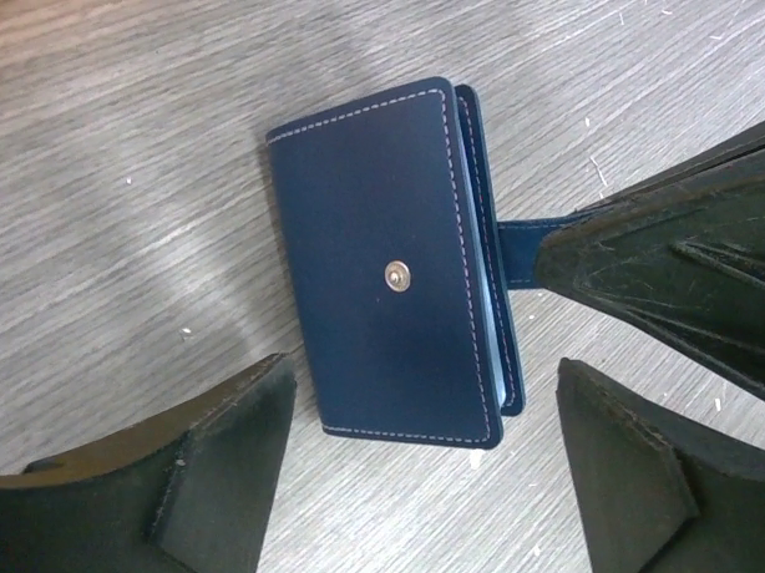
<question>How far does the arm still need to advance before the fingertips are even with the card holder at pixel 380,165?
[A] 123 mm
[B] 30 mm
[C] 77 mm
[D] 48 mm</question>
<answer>D</answer>
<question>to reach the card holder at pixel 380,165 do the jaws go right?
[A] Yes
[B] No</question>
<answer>B</answer>
